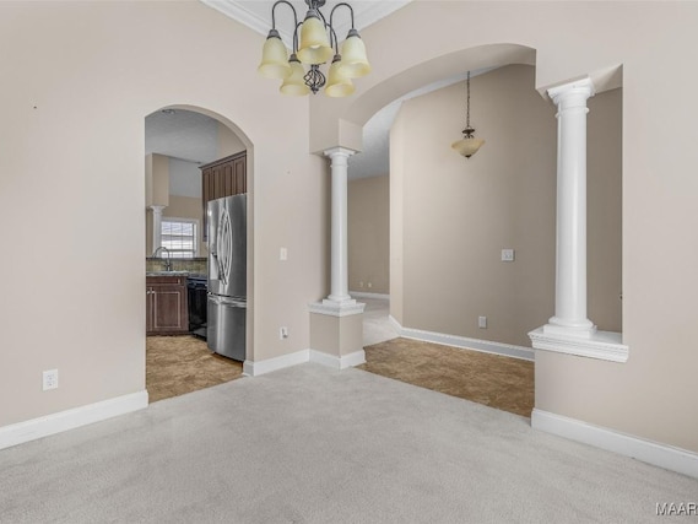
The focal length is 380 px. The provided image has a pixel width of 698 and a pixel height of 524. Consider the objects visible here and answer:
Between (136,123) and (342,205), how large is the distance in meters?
2.05

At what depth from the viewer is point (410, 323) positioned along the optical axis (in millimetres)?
5310

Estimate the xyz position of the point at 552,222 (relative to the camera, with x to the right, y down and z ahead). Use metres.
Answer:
(2.15, -0.41, 4.01)

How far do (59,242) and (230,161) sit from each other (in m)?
2.27

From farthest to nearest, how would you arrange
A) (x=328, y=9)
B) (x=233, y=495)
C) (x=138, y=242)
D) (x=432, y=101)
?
(x=432, y=101), (x=328, y=9), (x=138, y=242), (x=233, y=495)

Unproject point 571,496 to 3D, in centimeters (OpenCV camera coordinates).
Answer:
(106, 112, 182)

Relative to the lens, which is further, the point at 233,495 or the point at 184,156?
the point at 184,156

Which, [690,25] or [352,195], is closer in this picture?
[690,25]

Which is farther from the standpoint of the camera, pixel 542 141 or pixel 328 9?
pixel 542 141

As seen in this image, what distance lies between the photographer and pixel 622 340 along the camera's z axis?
225 cm

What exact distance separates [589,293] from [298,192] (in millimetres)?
3012

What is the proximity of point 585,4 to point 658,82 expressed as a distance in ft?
2.23

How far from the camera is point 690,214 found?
6.69ft

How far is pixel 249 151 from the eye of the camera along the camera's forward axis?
3.65 metres

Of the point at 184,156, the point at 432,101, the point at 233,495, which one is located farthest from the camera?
the point at 184,156

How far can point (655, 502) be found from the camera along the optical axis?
1782 millimetres

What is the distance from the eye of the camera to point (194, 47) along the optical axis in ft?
10.3

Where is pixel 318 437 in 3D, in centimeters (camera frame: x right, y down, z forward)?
(-20, 112, 239)

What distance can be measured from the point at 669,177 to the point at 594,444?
1.61m

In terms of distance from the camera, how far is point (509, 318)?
14.3 ft

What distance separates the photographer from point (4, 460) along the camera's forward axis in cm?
208

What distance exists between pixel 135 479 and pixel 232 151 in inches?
163

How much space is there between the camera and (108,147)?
8.66 ft
